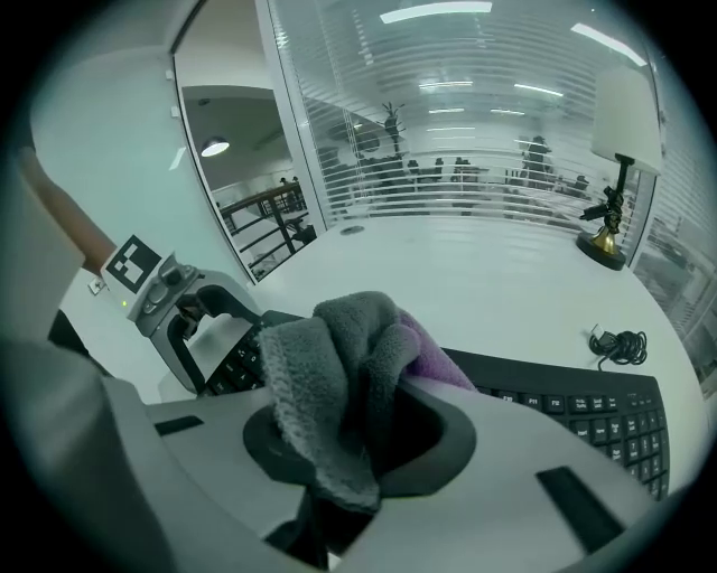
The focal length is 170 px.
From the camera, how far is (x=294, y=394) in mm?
61

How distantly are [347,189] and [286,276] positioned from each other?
358 millimetres

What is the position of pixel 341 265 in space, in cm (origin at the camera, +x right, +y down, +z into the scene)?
(-3.6, -4.0, 29.4)

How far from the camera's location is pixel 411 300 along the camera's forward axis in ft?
0.642

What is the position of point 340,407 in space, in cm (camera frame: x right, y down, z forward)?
(-1.0, 5.5, 6.8)

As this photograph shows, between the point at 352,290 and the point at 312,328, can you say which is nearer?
the point at 312,328

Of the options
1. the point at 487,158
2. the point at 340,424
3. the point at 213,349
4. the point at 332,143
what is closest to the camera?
the point at 340,424

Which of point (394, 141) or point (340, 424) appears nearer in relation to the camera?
point (340, 424)

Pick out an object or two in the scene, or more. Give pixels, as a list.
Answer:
- slatted glass wall [471, 123]

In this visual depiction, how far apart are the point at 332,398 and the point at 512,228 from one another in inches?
18.58

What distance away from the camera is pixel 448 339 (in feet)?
0.477

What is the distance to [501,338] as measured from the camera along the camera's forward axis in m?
0.131

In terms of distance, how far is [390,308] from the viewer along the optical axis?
0.329 ft

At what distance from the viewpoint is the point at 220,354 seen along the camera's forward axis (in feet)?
0.563

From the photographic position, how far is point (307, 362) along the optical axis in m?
0.068

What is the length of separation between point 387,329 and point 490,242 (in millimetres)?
311

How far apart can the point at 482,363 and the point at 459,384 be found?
26mm

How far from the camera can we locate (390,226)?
16.37 inches
